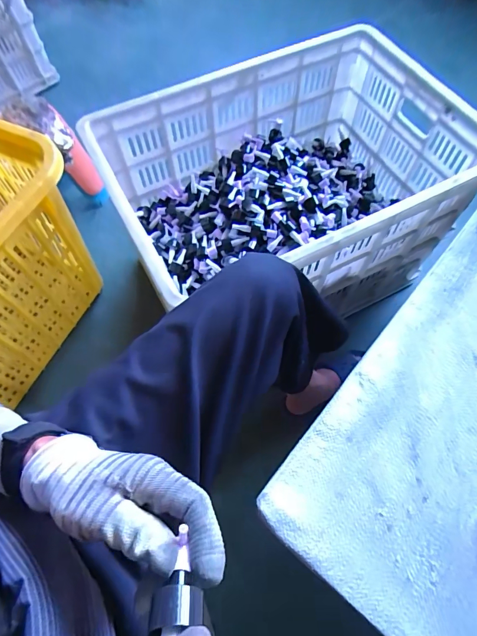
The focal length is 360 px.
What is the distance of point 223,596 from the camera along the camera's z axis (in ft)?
2.371

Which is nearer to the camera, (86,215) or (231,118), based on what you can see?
(231,118)

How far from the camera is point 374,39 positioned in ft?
2.571

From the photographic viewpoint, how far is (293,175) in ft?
2.645

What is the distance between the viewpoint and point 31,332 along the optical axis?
81.6 centimetres

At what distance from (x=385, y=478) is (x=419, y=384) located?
0.408ft

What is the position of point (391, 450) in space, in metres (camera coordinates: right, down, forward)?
(0.176, 0.153, 0.403)

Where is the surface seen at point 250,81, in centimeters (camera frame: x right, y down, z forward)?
(2.5, -48.7, 78.1)

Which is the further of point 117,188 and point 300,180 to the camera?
point 300,180

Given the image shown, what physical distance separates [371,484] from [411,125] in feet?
2.569

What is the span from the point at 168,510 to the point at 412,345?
367mm

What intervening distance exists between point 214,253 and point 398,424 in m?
0.480

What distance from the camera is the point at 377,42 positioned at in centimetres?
78.1

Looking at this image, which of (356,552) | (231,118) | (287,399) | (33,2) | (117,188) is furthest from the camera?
(33,2)

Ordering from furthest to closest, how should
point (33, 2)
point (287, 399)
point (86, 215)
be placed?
point (33, 2)
point (86, 215)
point (287, 399)

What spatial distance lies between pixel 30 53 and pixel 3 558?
64.38 inches

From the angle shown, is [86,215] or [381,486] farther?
[86,215]

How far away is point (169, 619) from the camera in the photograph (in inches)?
7.34

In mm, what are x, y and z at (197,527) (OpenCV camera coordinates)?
(-27, 136, 225)

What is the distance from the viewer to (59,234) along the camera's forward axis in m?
0.801

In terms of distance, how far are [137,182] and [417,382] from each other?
0.733 metres

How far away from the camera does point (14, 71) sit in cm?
132.5

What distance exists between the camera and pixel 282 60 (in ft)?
2.582
